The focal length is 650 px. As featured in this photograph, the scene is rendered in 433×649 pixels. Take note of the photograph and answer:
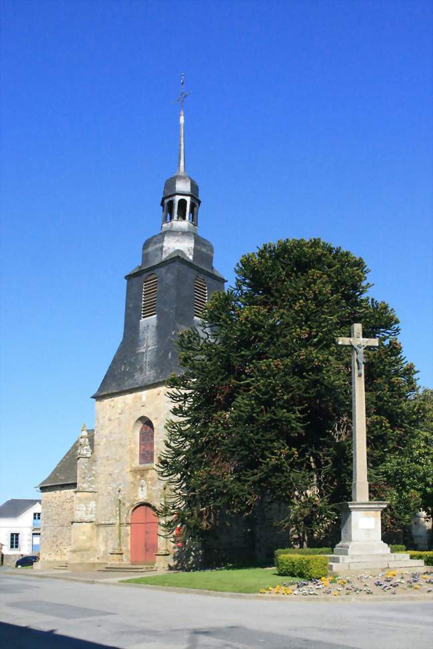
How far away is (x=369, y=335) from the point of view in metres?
24.6

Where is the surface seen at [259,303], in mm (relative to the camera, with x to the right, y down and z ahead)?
(1644, -816, 24875)

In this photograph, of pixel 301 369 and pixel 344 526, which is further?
pixel 301 369

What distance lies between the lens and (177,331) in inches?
1243

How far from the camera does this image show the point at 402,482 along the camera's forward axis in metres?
23.2

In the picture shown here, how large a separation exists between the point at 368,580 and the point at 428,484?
9.20 m

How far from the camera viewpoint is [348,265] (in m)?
25.7

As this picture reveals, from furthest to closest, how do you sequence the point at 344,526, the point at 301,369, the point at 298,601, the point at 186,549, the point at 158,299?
the point at 158,299, the point at 186,549, the point at 301,369, the point at 344,526, the point at 298,601

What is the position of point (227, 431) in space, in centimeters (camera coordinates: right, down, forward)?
(38, 369, 2250)

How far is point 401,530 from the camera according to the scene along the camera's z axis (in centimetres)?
2567

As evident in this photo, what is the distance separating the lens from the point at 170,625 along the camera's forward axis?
1049 centimetres

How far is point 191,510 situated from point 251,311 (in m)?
7.56

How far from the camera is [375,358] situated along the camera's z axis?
23.2 meters

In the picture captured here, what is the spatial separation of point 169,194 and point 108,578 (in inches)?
785

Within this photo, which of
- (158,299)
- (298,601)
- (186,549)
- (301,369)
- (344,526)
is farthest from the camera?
(158,299)

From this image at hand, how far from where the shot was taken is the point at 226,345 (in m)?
24.0

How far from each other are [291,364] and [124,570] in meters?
13.7

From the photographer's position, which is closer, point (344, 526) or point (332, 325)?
point (344, 526)

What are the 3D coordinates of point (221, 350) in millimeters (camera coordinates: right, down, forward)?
(184, 956, 23922)

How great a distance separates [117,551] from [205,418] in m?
9.89

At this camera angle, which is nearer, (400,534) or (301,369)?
(301,369)

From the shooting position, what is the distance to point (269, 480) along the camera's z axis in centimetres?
2159

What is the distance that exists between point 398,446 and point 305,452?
11.5ft
